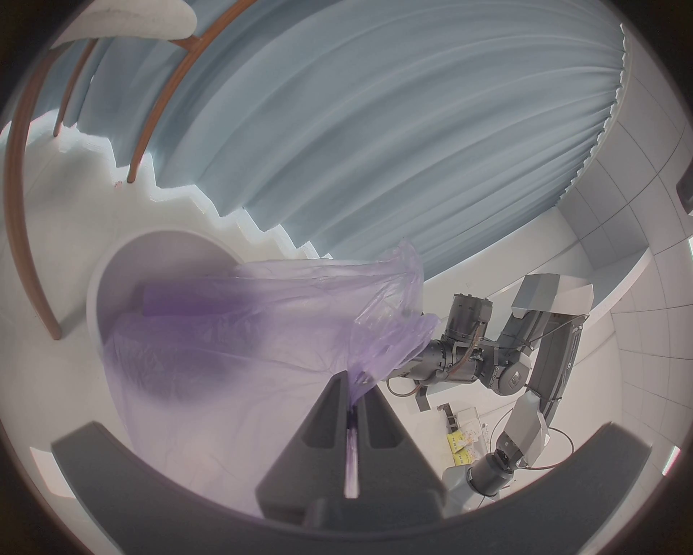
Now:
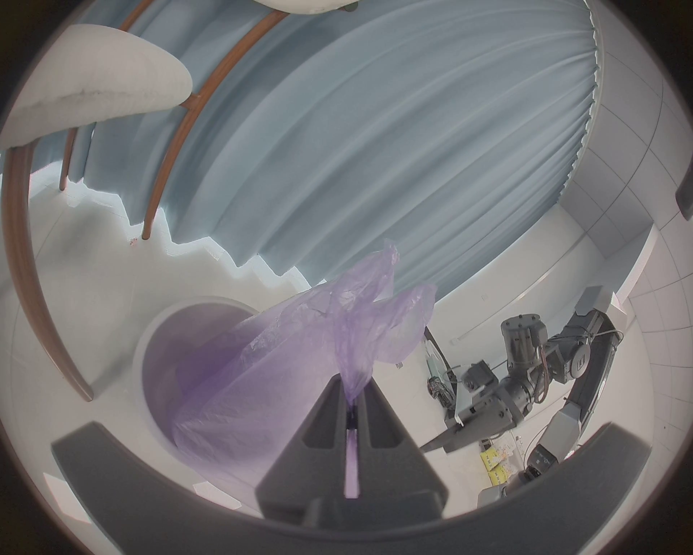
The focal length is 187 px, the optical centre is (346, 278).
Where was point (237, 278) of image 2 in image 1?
[220, 228]
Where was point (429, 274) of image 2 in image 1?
[417, 252]
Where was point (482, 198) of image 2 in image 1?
[479, 183]
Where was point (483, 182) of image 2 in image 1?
[483, 165]
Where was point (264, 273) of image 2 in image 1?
[248, 227]
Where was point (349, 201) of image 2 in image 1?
[342, 160]
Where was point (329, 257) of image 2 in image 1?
[317, 218]
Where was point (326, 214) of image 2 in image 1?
[316, 171]
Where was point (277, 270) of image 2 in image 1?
[262, 225]
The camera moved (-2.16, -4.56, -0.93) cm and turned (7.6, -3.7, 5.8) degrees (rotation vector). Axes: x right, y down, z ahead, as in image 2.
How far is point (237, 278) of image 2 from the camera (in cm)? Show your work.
Same point in image 1: (220, 228)
Lens distortion: too large to triangulate
Depth by eye ≈ 58.4 cm
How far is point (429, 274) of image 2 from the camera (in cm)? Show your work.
Same point in image 1: (417, 252)
Lens distortion: small
Without the rotation = (417, 252) rotated by (-7.6, 3.7, -5.8) degrees = (428, 269)
Disparity in y = 269 - 274 = -5 px, too small to triangulate
Depth by eye ≈ 147.1 cm
